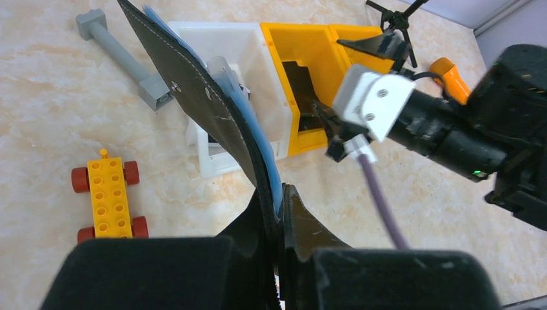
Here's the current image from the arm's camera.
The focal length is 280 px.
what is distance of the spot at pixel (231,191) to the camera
The distance between the lens and the spot at pixel (231,191) is 36.8 cm.
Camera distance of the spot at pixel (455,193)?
The spot at pixel (455,193) lies at roughly 55.1 cm from the camera.
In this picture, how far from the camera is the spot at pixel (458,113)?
Looking through the camera, the spot at pixel (458,113) is about 24.6 cm away.
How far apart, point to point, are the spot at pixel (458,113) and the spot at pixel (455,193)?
The spot at pixel (455,193) lies at a distance from the spot at pixel (458,113) of about 37.7 cm.
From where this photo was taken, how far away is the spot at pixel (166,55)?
Relative to the camera, the spot at pixel (166,55) sits at a depth of 12.8 cm.
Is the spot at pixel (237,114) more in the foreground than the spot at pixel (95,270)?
no
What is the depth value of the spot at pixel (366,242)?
The spot at pixel (366,242) appears at a camera distance of 42.9 cm.
